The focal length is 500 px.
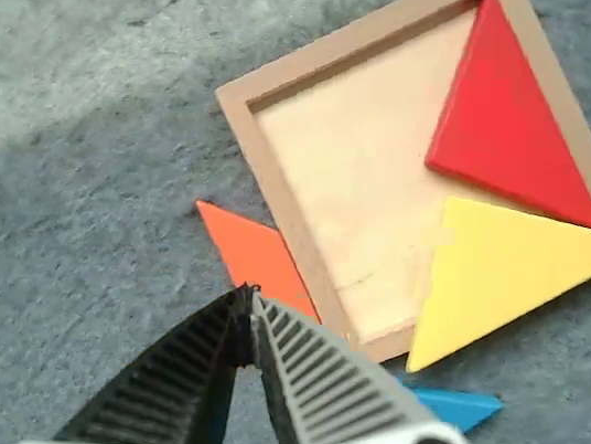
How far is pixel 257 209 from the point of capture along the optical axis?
19.8 cm

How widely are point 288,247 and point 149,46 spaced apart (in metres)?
0.098

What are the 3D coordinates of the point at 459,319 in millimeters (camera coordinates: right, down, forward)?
(60, 36, 185)

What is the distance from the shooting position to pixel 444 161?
0.184 meters

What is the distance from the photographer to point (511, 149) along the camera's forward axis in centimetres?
18.4

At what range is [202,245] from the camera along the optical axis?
20.0 centimetres

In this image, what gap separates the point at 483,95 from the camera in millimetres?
183

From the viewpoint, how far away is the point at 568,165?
18.3cm

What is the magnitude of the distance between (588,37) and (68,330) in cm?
23.3

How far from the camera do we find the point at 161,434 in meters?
0.080

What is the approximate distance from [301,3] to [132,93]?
0.248 feet

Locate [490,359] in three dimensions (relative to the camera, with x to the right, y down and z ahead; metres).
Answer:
(0.075, 0.053, 0.196)

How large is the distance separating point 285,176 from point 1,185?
11.8 centimetres

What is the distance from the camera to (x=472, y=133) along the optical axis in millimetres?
184
